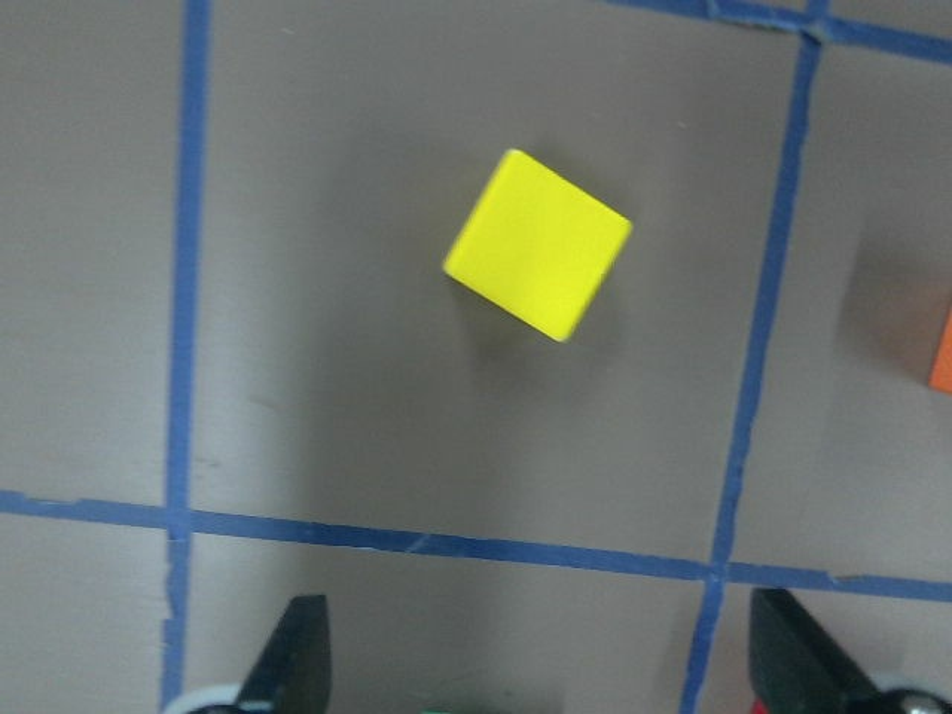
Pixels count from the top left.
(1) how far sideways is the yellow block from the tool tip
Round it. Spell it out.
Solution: Right: one centimetre.
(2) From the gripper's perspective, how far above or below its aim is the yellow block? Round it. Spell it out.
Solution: Up: nine centimetres.
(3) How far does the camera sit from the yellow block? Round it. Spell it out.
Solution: Twenty-seven centimetres.
